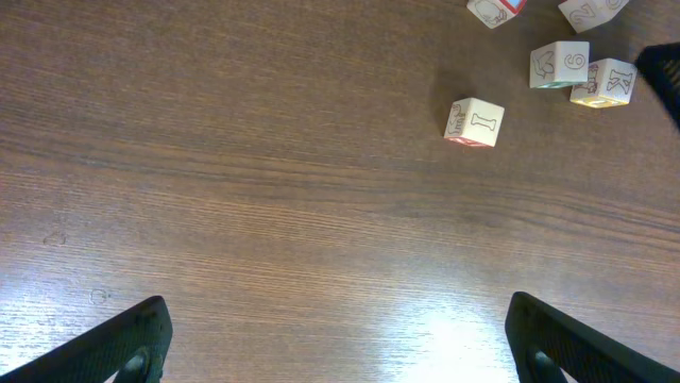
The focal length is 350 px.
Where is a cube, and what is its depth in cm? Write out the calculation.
Pixel: (558, 67)
Endpoints: (559, 42), (559, 87)
Size in pixels = 87 - 42 = 45 px
Actual size ~ 3.4 cm
Distance = focal length * actual size / size in pixels = 350 * 3.4 / 45 = 26.4 cm
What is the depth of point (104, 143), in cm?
24.6
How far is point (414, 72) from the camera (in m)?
0.278
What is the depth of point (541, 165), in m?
0.307
